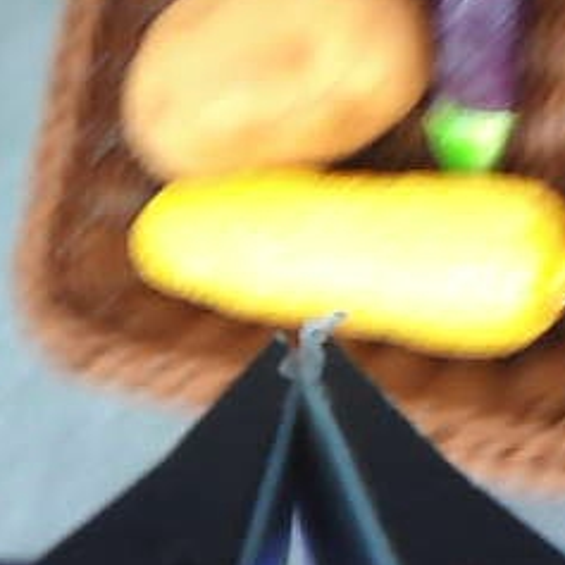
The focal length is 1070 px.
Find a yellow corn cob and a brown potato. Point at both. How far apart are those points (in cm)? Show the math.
Yellow corn cob: pixel (451, 265), depth ≈ 29.0 cm
Brown potato: pixel (287, 60), depth ≈ 29.4 cm
Gap across the image ≈ 7.1 cm
Depth gap = 29.4 - 29.0 = 0.4 cm
Total distance = √(gap across the image² + depth gap²) = √(7.1² + 0.4²) = 7.1 cm
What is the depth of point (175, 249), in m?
0.322
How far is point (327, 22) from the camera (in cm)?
29.4
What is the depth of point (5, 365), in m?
0.391
